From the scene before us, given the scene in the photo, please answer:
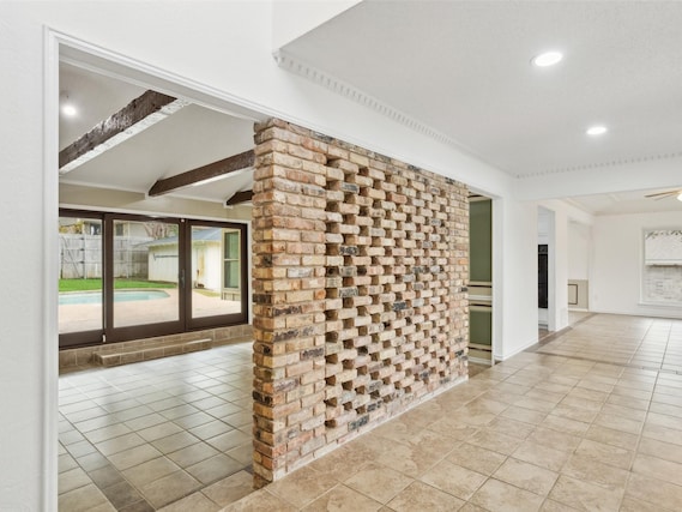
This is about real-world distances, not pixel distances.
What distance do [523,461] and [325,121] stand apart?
2.45 m

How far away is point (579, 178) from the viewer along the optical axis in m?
4.56

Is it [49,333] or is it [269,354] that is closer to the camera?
[49,333]

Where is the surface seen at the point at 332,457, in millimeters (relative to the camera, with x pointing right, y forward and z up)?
(-49, 2486, -1256)

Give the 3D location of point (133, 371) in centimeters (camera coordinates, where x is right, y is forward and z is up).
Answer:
(-250, 492, -139)

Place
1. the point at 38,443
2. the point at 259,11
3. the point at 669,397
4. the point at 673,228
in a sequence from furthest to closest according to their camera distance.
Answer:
1. the point at 673,228
2. the point at 669,397
3. the point at 259,11
4. the point at 38,443

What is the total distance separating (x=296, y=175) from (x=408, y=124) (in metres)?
1.30

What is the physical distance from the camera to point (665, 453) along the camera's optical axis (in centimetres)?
247

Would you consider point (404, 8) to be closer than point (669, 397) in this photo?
Yes

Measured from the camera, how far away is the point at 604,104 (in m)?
2.77

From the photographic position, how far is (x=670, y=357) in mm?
4922

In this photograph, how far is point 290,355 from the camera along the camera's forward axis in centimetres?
227

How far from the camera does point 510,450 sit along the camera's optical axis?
257 cm

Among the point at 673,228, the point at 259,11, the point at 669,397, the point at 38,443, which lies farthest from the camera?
the point at 673,228

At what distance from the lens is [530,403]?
3.39 meters

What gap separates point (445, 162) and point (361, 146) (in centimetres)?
123

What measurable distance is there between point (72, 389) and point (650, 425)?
5.28 meters

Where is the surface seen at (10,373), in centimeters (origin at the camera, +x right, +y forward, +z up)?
(-112, 140, -40)

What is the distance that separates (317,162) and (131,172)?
12.3 feet

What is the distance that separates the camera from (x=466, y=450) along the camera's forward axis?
101 inches

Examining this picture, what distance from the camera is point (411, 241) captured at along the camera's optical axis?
10.9 feet

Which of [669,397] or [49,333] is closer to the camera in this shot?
[49,333]

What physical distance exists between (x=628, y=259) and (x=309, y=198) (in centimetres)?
918
